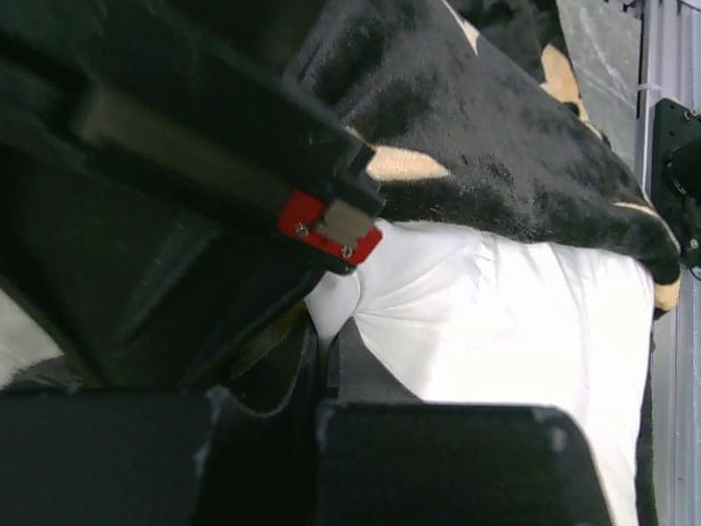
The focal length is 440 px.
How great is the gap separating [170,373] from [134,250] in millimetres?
36

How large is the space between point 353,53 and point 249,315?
131mm

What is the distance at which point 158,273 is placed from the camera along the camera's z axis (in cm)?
8.7

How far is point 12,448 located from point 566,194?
0.823 ft

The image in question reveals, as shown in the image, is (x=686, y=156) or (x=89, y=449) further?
(x=686, y=156)

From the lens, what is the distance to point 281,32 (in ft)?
0.198

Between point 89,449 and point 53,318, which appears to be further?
point 53,318

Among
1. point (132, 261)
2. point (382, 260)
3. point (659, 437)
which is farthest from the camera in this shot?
point (659, 437)

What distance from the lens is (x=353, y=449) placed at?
3.1 cm

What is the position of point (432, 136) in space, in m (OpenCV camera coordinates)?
(0.034, -0.052, 0.179)

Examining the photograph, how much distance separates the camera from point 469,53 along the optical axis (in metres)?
0.232

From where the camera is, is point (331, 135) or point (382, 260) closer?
point (331, 135)

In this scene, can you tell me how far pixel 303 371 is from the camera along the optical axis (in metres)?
0.091

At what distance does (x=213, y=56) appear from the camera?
0.170 ft

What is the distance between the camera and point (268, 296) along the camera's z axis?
3.64 inches

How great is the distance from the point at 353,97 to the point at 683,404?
0.419m

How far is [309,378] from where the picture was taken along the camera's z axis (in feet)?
0.283

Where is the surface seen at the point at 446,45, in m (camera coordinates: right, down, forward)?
(0.048, -0.110, 0.219)

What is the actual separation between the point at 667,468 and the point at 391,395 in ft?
1.372

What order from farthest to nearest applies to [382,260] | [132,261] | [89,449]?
1. [382,260]
2. [132,261]
3. [89,449]

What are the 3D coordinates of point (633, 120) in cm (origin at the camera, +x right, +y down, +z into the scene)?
(32.1, -16.1, 49.0)

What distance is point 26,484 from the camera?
3.0 cm

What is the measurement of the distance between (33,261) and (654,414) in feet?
1.511
